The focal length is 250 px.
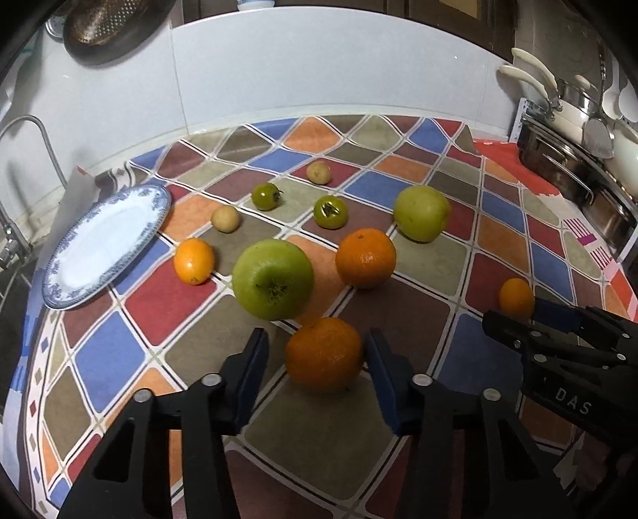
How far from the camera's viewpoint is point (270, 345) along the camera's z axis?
0.470 feet

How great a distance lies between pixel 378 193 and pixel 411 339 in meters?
0.170

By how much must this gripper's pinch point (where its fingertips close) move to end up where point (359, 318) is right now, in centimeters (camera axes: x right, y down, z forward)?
(2.8, -0.4, 2.4)

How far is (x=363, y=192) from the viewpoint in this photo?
25.4 centimetres

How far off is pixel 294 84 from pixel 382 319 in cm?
36.9

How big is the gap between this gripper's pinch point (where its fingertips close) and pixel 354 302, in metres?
0.044

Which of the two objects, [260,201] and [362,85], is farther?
[362,85]

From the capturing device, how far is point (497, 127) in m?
0.397

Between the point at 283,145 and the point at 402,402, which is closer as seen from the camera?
the point at 402,402

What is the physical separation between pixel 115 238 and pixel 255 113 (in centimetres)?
28.0

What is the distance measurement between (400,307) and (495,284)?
9.8cm

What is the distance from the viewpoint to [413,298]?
0.164 m

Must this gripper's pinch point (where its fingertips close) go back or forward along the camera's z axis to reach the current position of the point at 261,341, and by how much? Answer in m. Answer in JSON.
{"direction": "back", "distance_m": 0.025}

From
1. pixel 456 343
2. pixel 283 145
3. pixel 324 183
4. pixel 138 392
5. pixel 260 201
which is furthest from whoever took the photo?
pixel 283 145

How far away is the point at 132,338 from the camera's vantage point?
0.141m

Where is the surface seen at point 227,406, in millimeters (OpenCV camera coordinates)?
(-29, 44, 67)

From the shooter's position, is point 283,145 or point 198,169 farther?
point 283,145

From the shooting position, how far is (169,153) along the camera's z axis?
308 millimetres

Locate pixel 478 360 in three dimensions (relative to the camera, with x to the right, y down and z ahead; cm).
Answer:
(10.8, 5.9, 12.9)

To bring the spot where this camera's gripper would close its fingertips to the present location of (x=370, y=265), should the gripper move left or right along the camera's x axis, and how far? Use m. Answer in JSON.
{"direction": "right", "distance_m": 0.034}

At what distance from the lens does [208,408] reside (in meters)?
0.062

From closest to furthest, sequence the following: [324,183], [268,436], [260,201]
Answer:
[268,436], [260,201], [324,183]

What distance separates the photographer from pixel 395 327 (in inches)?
5.90

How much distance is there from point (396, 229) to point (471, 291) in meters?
0.087

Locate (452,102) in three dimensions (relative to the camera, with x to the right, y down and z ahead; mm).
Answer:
(276, -342, 352)

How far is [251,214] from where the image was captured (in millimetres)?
229

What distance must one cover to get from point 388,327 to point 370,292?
0.030 meters
